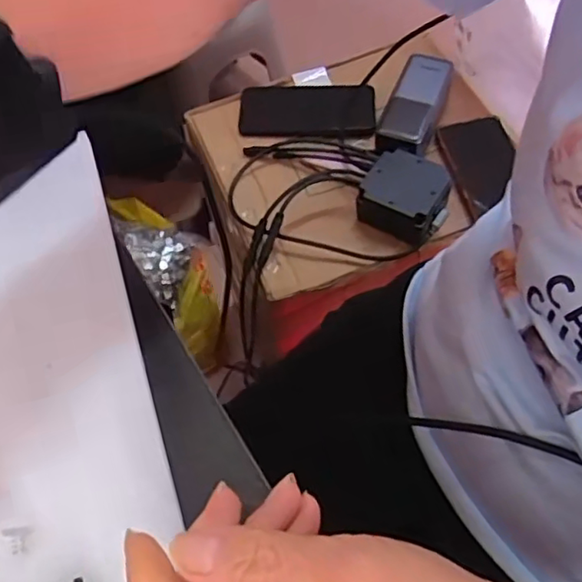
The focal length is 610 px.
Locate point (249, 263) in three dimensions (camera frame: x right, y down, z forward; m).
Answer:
(-0.043, -0.029, 0.638)

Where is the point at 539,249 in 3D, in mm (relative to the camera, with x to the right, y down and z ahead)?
(115, -19, 281)

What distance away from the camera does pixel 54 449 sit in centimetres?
27.0

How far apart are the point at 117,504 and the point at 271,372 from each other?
0.271 metres

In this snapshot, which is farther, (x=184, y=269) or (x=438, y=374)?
(x=184, y=269)

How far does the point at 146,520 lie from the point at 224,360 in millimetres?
809

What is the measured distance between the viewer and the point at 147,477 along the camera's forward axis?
0.876 ft

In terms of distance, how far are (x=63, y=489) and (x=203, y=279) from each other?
841 millimetres

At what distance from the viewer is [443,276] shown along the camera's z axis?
0.409 meters

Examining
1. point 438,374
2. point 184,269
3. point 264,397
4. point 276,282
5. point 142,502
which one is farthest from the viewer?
point 184,269

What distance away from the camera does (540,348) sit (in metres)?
0.310

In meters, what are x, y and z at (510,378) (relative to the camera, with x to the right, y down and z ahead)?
(0.120, 0.048, 0.332)

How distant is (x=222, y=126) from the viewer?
0.734 m

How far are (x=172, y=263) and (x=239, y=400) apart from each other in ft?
1.920

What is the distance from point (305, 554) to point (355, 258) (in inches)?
18.36

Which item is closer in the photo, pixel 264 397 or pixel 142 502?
pixel 142 502

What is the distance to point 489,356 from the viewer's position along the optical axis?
1.125ft

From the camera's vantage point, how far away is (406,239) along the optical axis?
0.632 meters

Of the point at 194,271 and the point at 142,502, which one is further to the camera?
the point at 194,271

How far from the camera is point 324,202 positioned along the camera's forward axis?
685 mm

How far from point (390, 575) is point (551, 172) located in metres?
0.178

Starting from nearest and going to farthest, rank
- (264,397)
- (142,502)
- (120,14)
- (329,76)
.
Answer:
(120,14) → (142,502) → (264,397) → (329,76)

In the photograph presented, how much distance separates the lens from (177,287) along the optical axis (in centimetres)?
105.9
